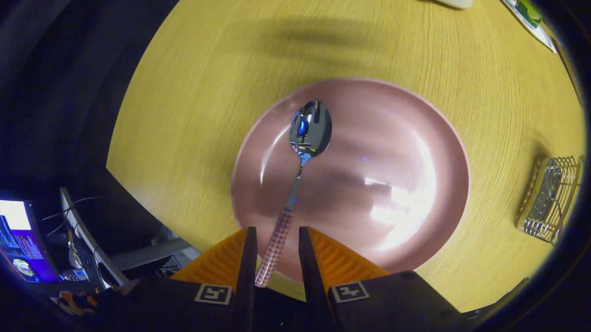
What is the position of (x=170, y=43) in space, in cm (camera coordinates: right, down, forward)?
(-21.3, -23.8, 26.2)

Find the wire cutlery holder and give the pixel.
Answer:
(552, 199)

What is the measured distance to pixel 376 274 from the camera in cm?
8.8

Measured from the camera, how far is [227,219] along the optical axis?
22.9 centimetres

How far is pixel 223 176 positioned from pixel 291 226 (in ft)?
0.318

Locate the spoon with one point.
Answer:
(294, 191)

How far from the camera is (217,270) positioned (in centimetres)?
9.2

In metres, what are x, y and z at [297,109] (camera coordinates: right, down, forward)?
(0.002, -0.057, 0.182)

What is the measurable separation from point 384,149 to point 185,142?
0.229 m

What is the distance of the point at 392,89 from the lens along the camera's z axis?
0.503 feet

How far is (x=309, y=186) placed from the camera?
0.195 m

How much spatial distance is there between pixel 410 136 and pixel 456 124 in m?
0.057

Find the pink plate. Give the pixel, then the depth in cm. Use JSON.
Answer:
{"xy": [416, 119], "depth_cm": 16.1}

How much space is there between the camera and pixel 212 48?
0.235 metres

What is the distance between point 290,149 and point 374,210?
100mm

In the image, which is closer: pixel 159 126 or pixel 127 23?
pixel 159 126

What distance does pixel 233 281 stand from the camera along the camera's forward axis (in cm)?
8.4

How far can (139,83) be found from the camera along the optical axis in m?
0.283

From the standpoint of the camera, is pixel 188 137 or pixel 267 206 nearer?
pixel 267 206

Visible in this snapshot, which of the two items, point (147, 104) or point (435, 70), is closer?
point (435, 70)
